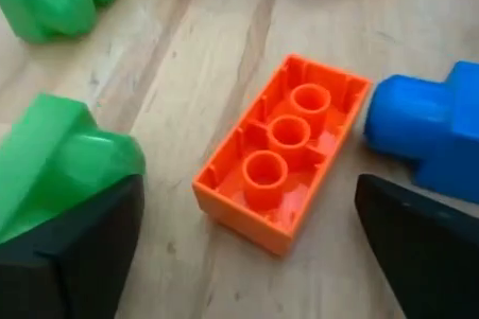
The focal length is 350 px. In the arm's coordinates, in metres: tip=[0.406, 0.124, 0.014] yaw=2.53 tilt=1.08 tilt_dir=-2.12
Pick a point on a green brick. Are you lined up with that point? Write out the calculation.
Green brick: at (24, 181)
Spot straight below the gripper: (251, 188)
Error right in the image: about -0.063 m
Error up in the image: about -0.005 m (as if seen from straight overhead; perspective puts the point's pixel above the landing spot)
Image right, in the arm's axes = (cos(yaw), sin(yaw)) = (cos(2.53), sin(2.53)) = (-0.819, 0.574)
Image up, in the arm's axes = (-sin(yaw), cos(yaw)) = (-0.574, -0.819)
Move = error right * image right + error up * image up = -0.063 * (-0.819, 0.574) + (-0.005) * (-0.574, -0.819) = (0.054, -0.032) m
New position = tip + move = (0.406, 0.124) + (0.054, -0.032) = (0.460, 0.092) m
Distance to move = sqrt(0.054^2 + (-0.032)^2) = 0.063 m
Lined up (within 0.02 m)? 0.063 >= 0.02, so no
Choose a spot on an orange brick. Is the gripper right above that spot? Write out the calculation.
Orange brick: at (285, 149)
Spot straight below the gripper: (251, 188)
Error right in the image: about 0.011 m
Error up in the image: about 0.005 m
Image right, in the arm's axes = (cos(yaw), sin(yaw)) = (cos(2.53), sin(2.53)) = (-0.819, 0.574)
Image up, in the arm's axes = (-sin(yaw), cos(yaw)) = (-0.574, -0.819)
Move = error right * image right + error up * image up = 0.011 * (-0.819, 0.574) + 0.005 * (-0.574, -0.819) = (-0.012, 0.002) m
New position = tip + move = (0.406, 0.124) + (-0.012, 0.002) = (0.394, 0.126) m
Distance to move = sqrt((-0.012)^2 + 0.002^2) = 0.012 m
Lined up (within 0.02 m)? 0.012 < 0.02, so yes
